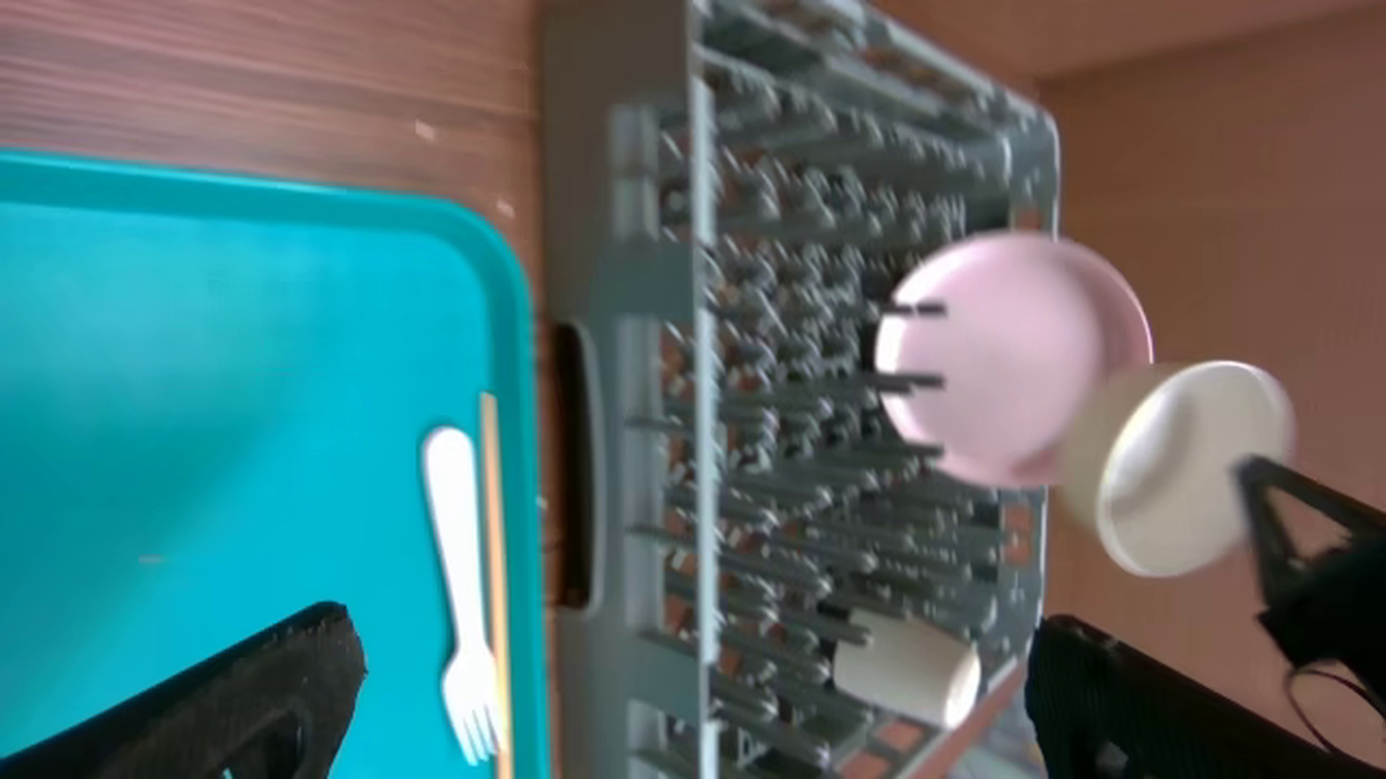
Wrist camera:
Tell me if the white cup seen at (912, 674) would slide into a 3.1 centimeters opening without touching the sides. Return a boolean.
False
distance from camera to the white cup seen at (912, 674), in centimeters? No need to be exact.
49 centimeters
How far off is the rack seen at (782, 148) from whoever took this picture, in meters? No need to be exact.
0.43 meters
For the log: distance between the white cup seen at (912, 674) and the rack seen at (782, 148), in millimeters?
363 millimeters
